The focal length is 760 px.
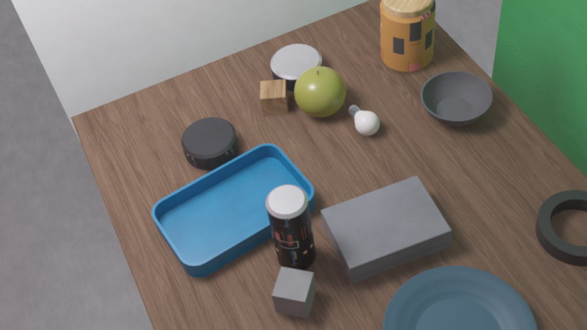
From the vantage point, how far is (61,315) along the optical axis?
2023 millimetres

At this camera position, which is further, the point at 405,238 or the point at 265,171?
the point at 265,171

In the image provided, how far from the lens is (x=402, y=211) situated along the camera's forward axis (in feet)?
3.38

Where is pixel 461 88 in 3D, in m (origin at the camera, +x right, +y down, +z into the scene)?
(0.264, -0.120, 1.200)

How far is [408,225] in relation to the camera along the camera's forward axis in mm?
1015

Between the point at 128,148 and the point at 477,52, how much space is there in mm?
1581

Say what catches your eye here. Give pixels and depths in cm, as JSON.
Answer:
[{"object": "can", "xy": [209, 143], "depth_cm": 115.2}, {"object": "bulb", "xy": [364, 120], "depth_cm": 114.9}, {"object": "cube", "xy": [274, 97], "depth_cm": 119.2}]

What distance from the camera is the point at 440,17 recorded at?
2619 mm

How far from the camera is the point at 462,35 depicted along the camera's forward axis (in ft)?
8.37

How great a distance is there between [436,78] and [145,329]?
1.13 metres

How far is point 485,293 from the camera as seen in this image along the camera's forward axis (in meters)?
0.97

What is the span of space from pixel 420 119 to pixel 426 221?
0.23 meters

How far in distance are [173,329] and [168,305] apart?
3.7 cm

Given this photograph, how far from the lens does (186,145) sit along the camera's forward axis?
1.15m

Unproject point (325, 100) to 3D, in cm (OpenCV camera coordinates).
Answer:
(4.8, -9.8, 115.8)

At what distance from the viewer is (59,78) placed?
1.35m

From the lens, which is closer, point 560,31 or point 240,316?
point 240,316

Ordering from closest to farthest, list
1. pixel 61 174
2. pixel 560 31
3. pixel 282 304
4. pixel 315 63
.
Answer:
pixel 282 304 → pixel 315 63 → pixel 560 31 → pixel 61 174
